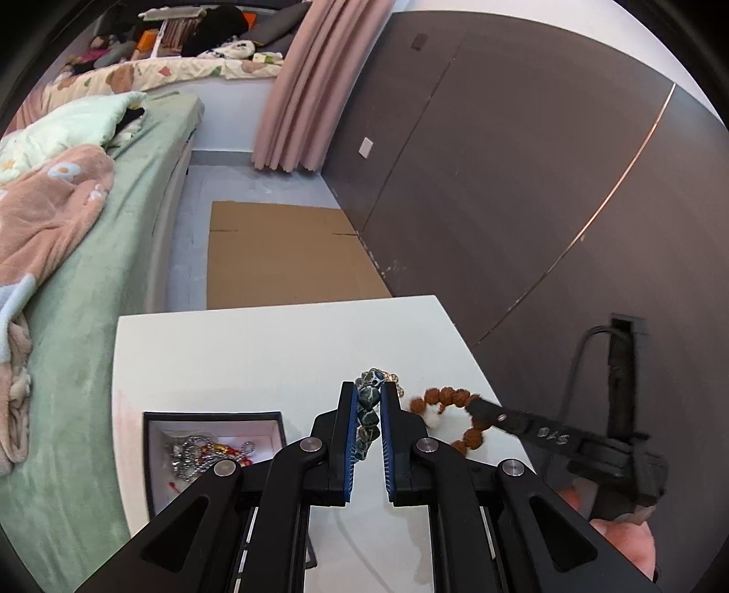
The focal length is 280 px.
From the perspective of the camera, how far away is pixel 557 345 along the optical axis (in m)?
0.57

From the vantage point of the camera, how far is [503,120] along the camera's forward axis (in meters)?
0.59

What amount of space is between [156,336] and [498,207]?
79.7 centimetres

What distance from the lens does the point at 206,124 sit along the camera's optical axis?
41.87 inches

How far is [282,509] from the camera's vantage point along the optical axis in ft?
0.17

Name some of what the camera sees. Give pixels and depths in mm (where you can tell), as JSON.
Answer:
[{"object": "dark blue-green bead bracelet", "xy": [370, 411]}, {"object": "open black jewelry box", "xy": [214, 452], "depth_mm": 186}, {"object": "white bead", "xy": [433, 416], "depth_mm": 291}, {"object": "white table", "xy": [255, 356], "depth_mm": 266}, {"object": "green bed", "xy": [91, 256]}, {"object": "dark wall", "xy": [524, 183], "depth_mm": 590}]

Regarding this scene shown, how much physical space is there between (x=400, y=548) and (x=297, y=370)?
20.5 cm

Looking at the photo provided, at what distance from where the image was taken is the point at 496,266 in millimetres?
706

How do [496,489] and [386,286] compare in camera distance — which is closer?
[496,489]

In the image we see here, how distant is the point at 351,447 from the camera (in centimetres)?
8.2

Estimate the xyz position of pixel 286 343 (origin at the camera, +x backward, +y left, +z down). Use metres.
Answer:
(-0.290, 0.085, 0.028)

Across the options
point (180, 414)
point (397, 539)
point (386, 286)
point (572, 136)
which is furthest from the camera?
point (386, 286)

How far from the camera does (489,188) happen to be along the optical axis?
0.69 meters

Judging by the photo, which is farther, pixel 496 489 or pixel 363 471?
pixel 363 471

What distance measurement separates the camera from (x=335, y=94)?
44.41 inches

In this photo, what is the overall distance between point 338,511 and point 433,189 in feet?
3.06

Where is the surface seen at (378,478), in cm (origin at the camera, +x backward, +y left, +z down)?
(-23.4, -1.1, 15.1)

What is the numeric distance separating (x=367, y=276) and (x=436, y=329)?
2.531 ft
